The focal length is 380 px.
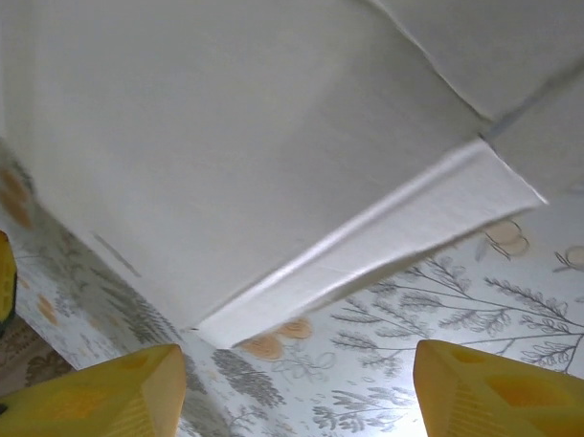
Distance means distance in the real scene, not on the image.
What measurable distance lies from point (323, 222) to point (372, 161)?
0.117 feet

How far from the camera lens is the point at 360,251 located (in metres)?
0.146

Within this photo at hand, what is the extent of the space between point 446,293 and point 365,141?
6.4 centimetres

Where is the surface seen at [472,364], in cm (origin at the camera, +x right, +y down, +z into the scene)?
(3.7, 3.0, 7.5)

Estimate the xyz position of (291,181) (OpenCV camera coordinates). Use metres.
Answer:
(0.000, -0.014, 0.142)

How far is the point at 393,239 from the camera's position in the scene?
134 millimetres

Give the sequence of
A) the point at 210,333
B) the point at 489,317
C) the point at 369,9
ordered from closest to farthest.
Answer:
the point at 369,9 < the point at 489,317 < the point at 210,333

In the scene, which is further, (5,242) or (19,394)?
(5,242)

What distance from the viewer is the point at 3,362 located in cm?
61.1

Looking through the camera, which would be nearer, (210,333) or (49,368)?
(210,333)

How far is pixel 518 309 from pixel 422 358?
56 mm

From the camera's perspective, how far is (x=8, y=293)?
0.854ft

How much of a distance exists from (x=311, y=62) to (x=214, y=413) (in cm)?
34.2

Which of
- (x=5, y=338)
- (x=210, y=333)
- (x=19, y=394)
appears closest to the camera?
(x=19, y=394)

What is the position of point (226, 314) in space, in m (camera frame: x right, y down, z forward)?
(-0.038, 0.056, 0.219)

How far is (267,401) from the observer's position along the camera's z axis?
0.891 ft

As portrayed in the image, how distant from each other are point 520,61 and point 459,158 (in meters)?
0.029

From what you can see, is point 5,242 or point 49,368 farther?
point 49,368

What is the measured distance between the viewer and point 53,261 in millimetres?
349

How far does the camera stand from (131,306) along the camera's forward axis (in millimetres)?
307

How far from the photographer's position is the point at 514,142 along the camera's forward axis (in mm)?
97

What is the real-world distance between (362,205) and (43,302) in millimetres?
477

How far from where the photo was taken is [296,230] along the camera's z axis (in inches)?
6.18
